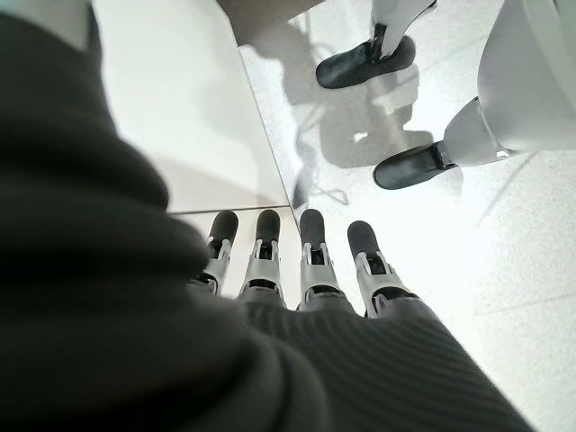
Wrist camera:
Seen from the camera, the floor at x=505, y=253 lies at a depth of 471 millimeters.
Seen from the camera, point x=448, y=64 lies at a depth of 490 millimeters.
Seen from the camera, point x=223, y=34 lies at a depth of 478 millimeters.
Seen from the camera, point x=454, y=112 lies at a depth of 488 millimeters.
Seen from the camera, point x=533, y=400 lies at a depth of 461 millimeters.
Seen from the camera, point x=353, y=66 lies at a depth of 500 millimeters.
